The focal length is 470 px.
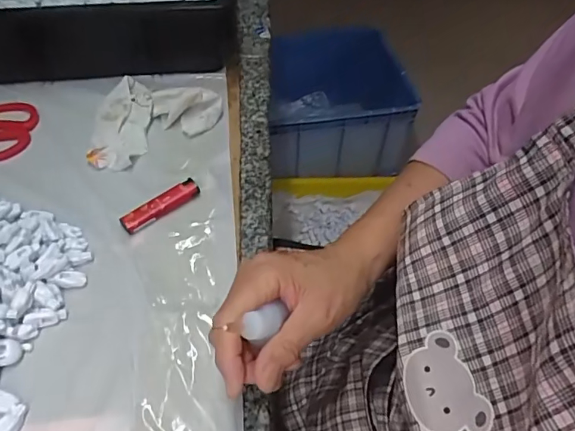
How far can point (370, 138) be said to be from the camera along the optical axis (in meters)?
1.347

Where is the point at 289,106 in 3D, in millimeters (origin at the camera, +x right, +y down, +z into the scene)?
(6, -398, 1717)

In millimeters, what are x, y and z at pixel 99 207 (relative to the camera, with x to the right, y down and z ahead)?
(-174, -7, 428)

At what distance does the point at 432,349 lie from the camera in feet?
0.830

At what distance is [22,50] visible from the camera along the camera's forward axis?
531 millimetres

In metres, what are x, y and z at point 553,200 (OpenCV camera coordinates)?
(0.128, -0.007, 0.229)

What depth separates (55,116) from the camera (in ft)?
1.683

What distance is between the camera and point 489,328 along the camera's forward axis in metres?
0.239

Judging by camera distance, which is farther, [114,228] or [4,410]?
[114,228]

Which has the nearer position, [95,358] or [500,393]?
[500,393]

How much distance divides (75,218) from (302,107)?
4.545 feet

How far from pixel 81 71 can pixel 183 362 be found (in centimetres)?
39.9

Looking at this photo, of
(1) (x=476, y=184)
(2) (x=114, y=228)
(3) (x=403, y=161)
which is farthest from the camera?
(3) (x=403, y=161)

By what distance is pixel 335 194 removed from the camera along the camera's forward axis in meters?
1.442

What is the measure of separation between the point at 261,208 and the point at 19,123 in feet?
0.938

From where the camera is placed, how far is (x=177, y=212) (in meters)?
0.422

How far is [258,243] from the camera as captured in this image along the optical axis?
0.421 m

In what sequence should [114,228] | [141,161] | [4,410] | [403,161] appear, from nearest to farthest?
1. [4,410]
2. [114,228]
3. [141,161]
4. [403,161]

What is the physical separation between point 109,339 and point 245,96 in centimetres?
32.8

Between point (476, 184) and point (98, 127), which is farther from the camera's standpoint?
point (98, 127)

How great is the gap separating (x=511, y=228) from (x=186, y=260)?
0.829 feet

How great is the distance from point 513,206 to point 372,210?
13.0 centimetres

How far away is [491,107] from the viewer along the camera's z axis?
1.304 feet
